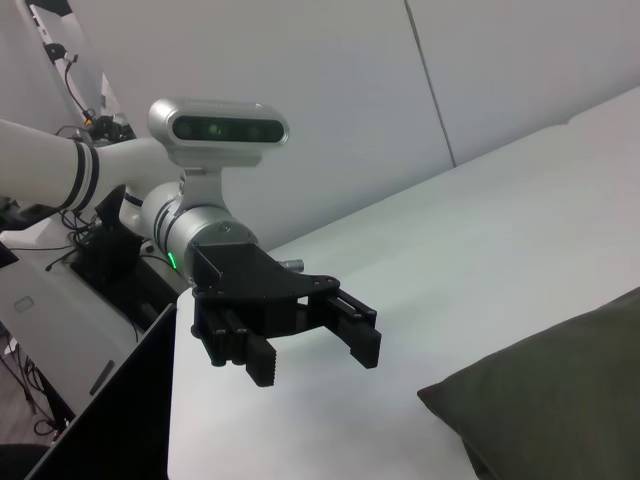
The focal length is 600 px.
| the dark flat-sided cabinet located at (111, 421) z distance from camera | 28.5 inches |
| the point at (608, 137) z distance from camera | 30.1 inches |
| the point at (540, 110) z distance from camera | 35.6 inches |
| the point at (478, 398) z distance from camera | 16.1 inches |
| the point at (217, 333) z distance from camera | 13.0 inches |
